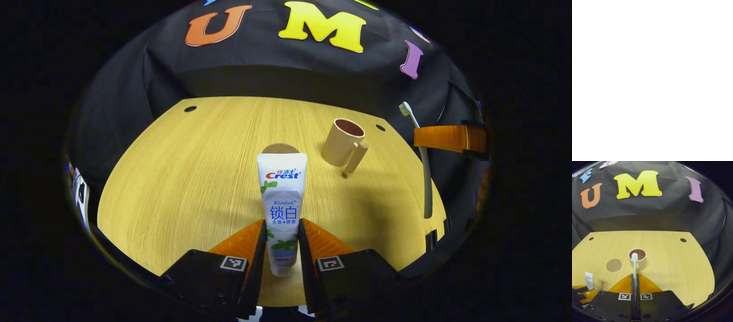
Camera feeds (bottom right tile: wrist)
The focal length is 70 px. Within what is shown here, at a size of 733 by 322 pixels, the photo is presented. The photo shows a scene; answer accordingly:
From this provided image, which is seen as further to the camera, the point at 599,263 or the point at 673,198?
the point at 673,198

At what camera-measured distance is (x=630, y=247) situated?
459mm

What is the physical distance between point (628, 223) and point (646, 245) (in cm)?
27.9

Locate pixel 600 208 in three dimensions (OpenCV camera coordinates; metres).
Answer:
(-0.430, -0.342, 0.449)

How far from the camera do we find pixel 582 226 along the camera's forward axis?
1.723ft

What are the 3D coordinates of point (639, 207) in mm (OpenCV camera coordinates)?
(-82, -288, 480)

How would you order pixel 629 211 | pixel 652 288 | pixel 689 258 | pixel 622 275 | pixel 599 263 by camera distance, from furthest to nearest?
pixel 629 211 → pixel 689 258 → pixel 599 263 → pixel 622 275 → pixel 652 288

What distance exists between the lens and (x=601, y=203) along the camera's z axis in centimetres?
41.7

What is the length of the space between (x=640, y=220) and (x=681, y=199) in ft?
1.286

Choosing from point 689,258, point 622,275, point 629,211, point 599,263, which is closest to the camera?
point 622,275

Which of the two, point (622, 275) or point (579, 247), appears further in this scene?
point (579, 247)

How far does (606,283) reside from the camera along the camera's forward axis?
0.232 m

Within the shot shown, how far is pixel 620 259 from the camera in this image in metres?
0.369

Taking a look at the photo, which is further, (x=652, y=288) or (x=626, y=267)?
(x=626, y=267)

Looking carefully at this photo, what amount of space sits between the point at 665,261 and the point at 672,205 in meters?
0.437

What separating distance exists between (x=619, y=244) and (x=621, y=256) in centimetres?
12.9

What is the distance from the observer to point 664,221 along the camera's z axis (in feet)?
1.880

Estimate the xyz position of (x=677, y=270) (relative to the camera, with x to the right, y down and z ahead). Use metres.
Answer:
(0.135, 0.163, 0.333)

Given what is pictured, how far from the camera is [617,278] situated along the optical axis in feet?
0.880

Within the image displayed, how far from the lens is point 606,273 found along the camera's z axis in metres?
0.279

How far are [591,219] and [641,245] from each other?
1.960 ft

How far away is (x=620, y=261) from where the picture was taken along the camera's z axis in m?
0.355

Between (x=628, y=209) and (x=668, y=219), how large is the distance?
32.7cm
